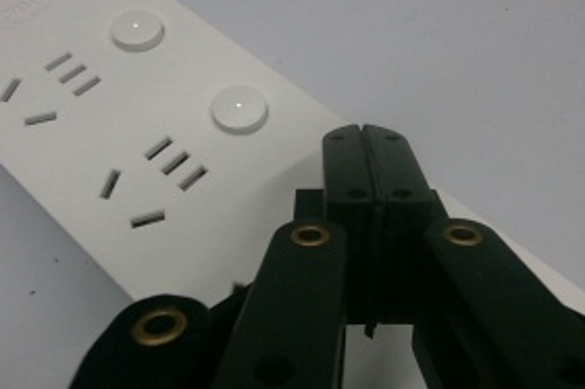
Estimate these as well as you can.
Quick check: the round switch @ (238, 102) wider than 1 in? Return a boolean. false
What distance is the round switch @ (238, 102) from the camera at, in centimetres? I'd estimate 11.8 cm.
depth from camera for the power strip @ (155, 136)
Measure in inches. Somewhere near 4.5 in.
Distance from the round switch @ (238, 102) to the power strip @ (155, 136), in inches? Just about 0.9 in.
